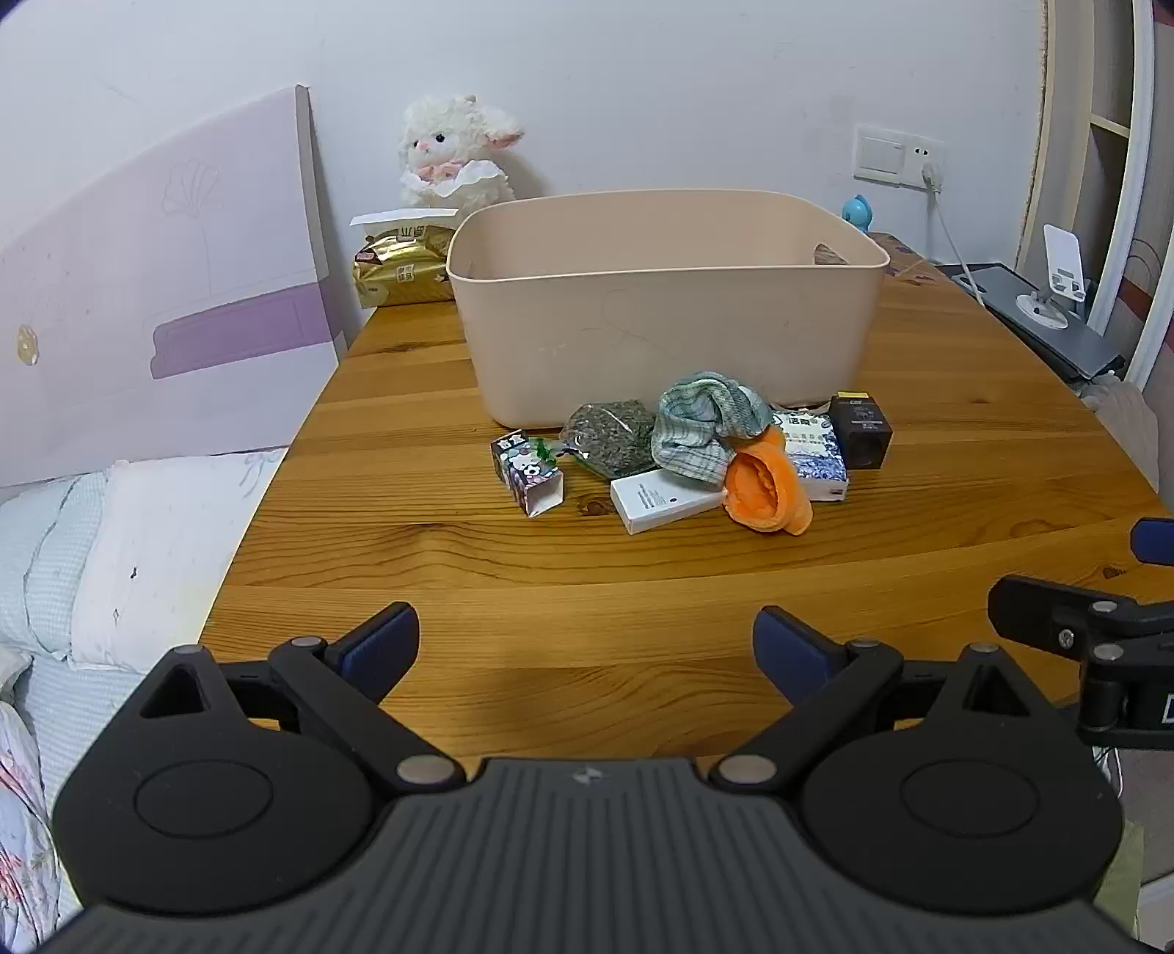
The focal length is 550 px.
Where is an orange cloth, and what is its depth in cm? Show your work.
Position in the image: (767, 489)
Edge pixels: (742, 443), (778, 531)
Apparent size = √((778 − 742)² + (531 − 443)²) = 95 px
True size ≈ 5.4 cm
Distance from the camera = focal length × true size ÷ apparent size = 550 × 5.4 ÷ 95 = 31.3 cm
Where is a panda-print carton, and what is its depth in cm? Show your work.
Position in the image: (527, 474)
Edge pixels: (507, 486), (544, 459)
Apparent size = √((544 − 507)² + (486 − 459)²) = 46 px
True size ≈ 2.7 cm
Distance from the camera = focal length × true size ÷ apparent size = 550 × 2.7 ÷ 46 = 32.3 cm
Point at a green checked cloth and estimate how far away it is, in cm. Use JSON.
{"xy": [698, 426], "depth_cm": 28.4}
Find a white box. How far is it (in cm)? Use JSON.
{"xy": [665, 503], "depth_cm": 31.1}
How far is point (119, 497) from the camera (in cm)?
75.5
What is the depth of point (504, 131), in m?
0.574
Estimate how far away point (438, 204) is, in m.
0.583
